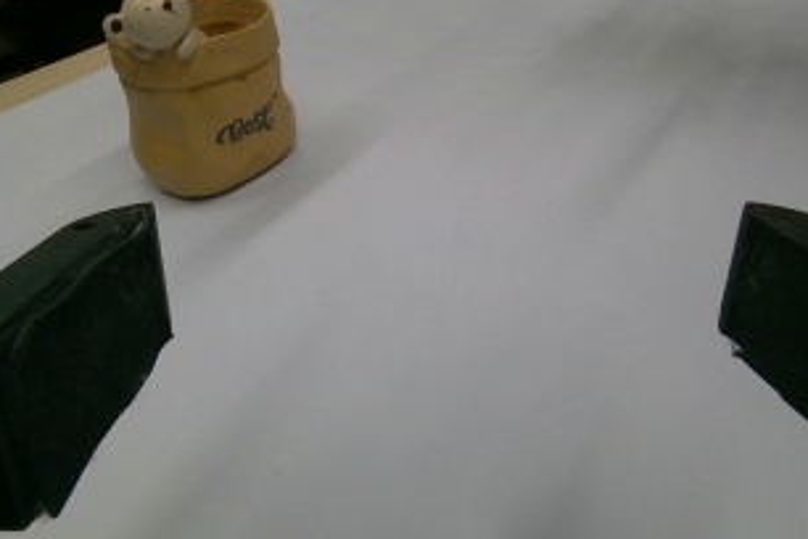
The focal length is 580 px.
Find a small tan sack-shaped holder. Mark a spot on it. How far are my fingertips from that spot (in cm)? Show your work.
Where the fingertips would meet: at (455, 232), depth ≈ 11.2 cm
Small tan sack-shaped holder: at (212, 112), depth ≈ 26.3 cm
Forward = object depth - fingertip depth = 26.3 - 11.2 = 15.1 cm
Right of the fingertips ≈ -9.8 cm
Down from the fingertips ≈ -5.3 cm
Straight-line distance = √(forward² + right² + down²) = √(15.1² + (-9.8)² + (-5.3)²) = 18.8 cm
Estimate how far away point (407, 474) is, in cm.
17.4
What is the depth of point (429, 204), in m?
0.28
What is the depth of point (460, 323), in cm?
21.8
